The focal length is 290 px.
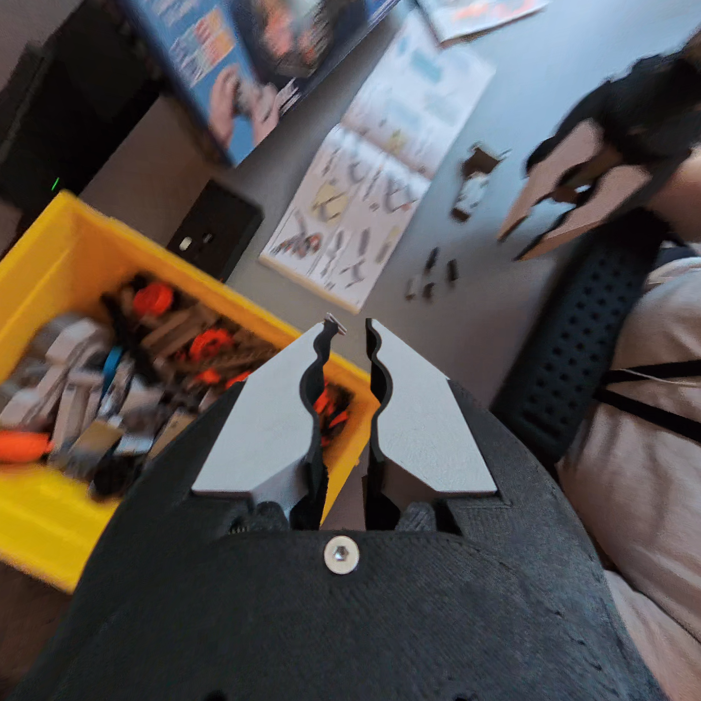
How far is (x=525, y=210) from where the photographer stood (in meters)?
0.24

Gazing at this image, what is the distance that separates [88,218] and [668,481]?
516 millimetres

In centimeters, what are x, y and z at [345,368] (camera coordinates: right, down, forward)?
(-0.4, 1.4, 22.7)

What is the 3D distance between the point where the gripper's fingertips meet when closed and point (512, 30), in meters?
0.51

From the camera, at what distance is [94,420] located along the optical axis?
24.5cm

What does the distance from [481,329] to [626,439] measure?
17.8 cm

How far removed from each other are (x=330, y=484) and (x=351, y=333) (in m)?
0.16

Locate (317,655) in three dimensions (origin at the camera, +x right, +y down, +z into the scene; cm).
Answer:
(-0.5, 4.2, 4.0)

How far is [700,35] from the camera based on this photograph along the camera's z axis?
18.9 centimetres

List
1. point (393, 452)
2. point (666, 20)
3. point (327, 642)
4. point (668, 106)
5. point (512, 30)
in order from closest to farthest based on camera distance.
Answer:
point (327, 642)
point (393, 452)
point (668, 106)
point (512, 30)
point (666, 20)

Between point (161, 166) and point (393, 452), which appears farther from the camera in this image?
point (161, 166)

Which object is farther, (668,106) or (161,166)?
(161,166)

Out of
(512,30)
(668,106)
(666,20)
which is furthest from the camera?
(666,20)

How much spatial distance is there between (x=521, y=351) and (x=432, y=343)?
0.375 ft

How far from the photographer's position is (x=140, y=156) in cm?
30.8

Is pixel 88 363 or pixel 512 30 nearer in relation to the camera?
pixel 88 363

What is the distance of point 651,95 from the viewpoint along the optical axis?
0.22 metres

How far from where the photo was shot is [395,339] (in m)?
0.12

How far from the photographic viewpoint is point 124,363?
9.81 inches

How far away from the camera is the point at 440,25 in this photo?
35.9 cm

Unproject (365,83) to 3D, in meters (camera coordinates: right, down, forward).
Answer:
(0.017, -0.313, 0.345)

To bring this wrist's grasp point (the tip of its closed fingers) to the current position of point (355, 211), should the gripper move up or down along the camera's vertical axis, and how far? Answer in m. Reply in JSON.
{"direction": "up", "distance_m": 0.141}

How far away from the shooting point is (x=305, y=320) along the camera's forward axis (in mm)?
325

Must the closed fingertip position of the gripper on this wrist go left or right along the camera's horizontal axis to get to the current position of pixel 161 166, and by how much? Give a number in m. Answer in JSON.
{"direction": "left", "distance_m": 0.199}

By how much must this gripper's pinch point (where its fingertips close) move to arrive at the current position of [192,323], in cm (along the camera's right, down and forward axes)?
(-14.4, -1.1, 11.8)

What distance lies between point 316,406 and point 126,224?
271mm

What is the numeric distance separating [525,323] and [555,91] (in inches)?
12.34
